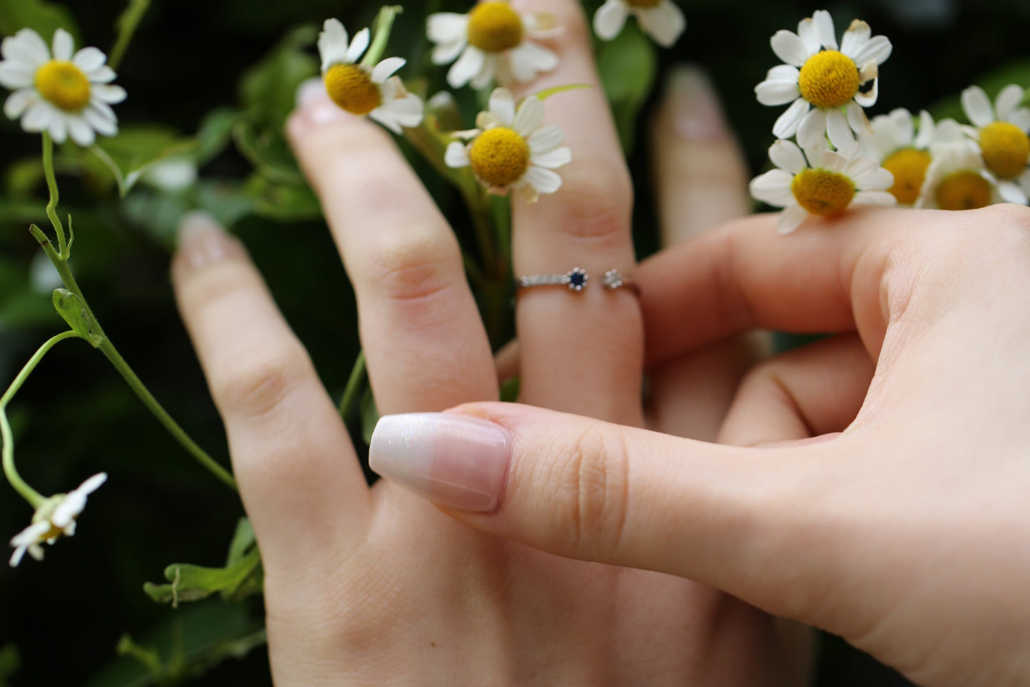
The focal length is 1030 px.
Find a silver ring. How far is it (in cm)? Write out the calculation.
Pixel: (577, 281)
Edge pixels: (515, 280), (634, 282)
Apparent size = sqrt((634 - 515)**2 + (282 - 280)**2) = 119 px
Real size ~ 1.8 cm
Distance from the camera = focal length * real size / apparent size = 1030 * 1.8 / 119 = 15.6 cm
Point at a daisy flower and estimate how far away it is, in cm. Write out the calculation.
Pixel: (819, 182)
Edge pixels: (750, 187), (893, 180)
Apparent size = sqrt((893 - 750)**2 + (187 - 180)**2) = 143 px
Real size ~ 2.0 cm
Distance from the camera = focal length * real size / apparent size = 1030 * 2.0 / 143 = 14.4 cm
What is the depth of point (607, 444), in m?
0.121
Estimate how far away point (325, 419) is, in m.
0.149
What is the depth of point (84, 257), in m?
0.191
